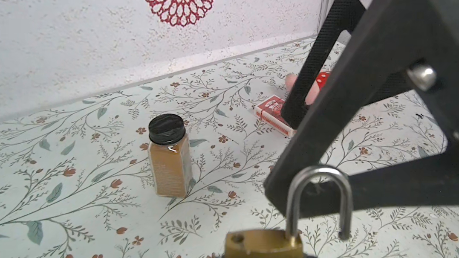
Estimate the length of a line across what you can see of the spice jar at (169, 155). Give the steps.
Physical span ≈ 10.8 cm
Edges: (165, 114), (173, 196)
Apparent span = sqrt((173 - 165)^2 + (196 - 114)^2) = 82 px
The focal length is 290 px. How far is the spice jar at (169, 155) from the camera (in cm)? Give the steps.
Distance = focal length * physical span / apparent span = 290 * 10.8 / 82 = 38.2 cm
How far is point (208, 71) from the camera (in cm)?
66.7
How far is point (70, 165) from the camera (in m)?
0.427
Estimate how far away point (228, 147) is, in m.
0.480
